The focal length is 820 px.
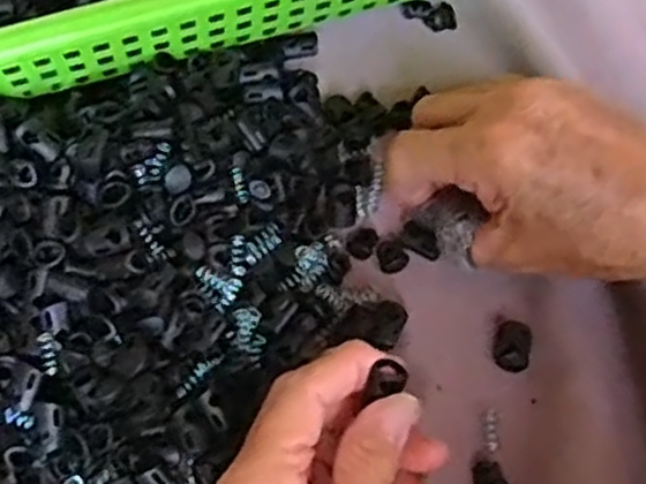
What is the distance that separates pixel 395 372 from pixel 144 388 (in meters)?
0.098

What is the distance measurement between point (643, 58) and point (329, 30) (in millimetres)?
159

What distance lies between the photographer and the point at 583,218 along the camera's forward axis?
0.986ft

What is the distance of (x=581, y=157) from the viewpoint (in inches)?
11.84

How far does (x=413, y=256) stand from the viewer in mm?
367

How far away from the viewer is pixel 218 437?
0.324 metres

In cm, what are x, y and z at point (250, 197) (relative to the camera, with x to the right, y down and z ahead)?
(-3.1, -1.9, 35.7)

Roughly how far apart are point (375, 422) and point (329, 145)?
149 mm

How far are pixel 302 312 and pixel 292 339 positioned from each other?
0.48 inches

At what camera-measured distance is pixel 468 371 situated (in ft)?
1.151

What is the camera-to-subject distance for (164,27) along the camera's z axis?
0.362m

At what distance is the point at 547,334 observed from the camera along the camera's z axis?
1.137 feet

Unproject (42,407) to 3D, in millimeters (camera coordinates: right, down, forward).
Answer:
(-111, 65, 321)

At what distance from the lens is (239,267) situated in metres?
0.347

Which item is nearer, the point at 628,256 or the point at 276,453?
the point at 276,453

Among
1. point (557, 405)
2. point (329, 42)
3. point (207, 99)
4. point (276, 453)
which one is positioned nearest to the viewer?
point (276, 453)

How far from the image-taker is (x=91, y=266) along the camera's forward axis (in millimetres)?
330

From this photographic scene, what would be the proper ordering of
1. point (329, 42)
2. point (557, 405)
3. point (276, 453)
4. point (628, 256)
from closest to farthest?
point (276, 453)
point (628, 256)
point (557, 405)
point (329, 42)

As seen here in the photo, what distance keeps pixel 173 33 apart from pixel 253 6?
38 millimetres

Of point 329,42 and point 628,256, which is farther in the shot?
point 329,42

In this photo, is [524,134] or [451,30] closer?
[524,134]

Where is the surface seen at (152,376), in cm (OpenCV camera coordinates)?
(-6.7, 5.3, 32.0)

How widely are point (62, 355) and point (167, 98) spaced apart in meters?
0.119
